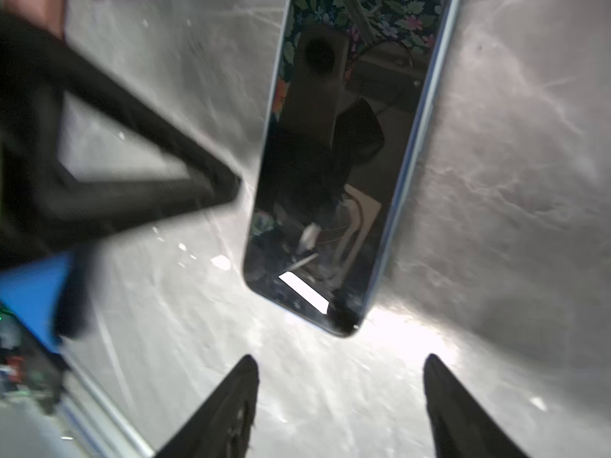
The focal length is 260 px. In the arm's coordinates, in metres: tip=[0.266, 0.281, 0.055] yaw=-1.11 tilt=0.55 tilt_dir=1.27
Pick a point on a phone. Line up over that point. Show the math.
Phone: at (362, 54)
Spot straight below the gripper: (356, 333)
Error right in the image: about 0.003 m
Error up in the image: about 0.111 m
Image right, in the arm's axes = (cos(yaw), sin(yaw)) = (cos(-1.11), sin(-1.11)) = (0.445, -0.896)
Image up, in the arm's axes = (-sin(yaw), cos(yaw)) = (0.896, 0.445)
Move = error right * image right + error up * image up = 0.003 * (0.445, -0.896) + 0.111 * (0.896, 0.445) = (0.101, 0.047) m
Target = tip + move = (0.266, 0.281) + (0.101, 0.047) = (0.367, 0.328) m
Distance to move = sqrt(0.101^2 + 0.047^2) = 0.111 m
Lined up to begin with (within 0.02 m)? 0.111 >= 0.02, so no
